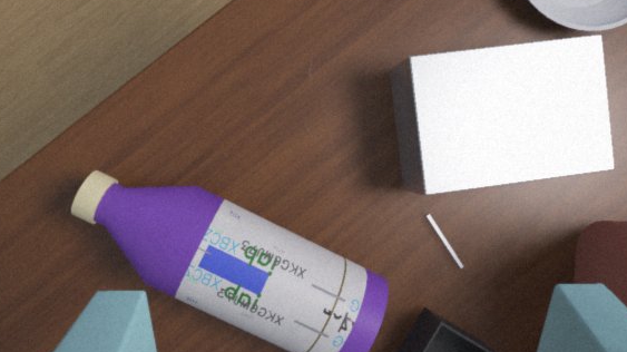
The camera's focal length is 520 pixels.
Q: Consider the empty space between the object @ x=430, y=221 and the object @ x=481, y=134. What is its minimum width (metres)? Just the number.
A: 0.018
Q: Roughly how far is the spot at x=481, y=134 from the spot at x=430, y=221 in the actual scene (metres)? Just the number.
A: 0.076
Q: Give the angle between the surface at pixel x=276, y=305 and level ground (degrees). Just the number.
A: 7
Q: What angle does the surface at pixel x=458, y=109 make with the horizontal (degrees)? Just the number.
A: 0
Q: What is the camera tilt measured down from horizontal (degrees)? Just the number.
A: 84
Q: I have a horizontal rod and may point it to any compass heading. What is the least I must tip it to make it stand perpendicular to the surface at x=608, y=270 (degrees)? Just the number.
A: 0
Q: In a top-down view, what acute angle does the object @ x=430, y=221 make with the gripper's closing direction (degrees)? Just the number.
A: 57
